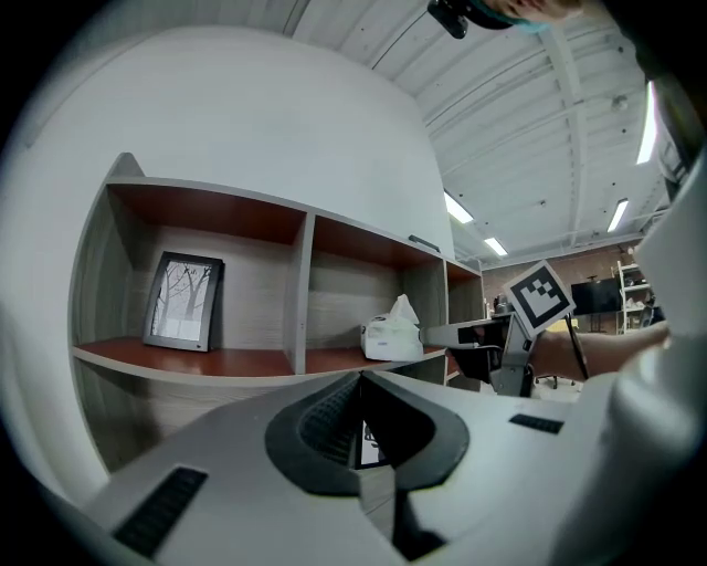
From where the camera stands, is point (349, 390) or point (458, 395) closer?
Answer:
Point (458, 395).
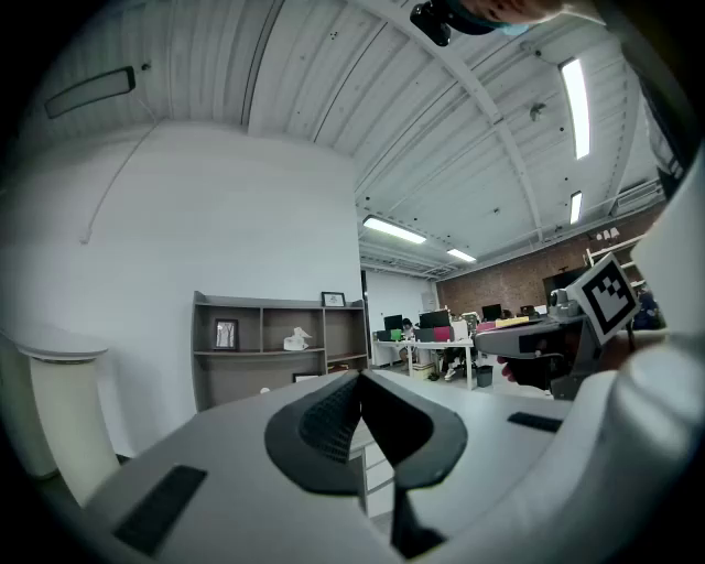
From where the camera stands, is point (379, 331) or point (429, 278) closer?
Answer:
Point (379, 331).
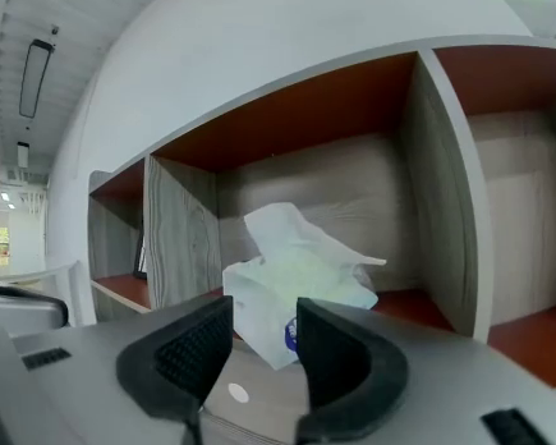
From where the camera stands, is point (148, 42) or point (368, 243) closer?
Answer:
Point (368, 243).
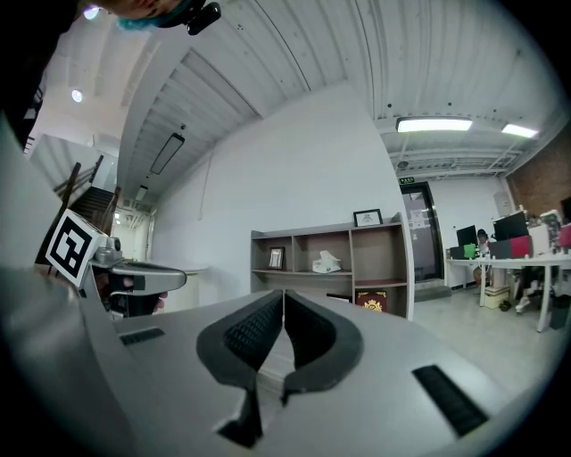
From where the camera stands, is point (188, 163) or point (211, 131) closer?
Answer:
Point (211, 131).
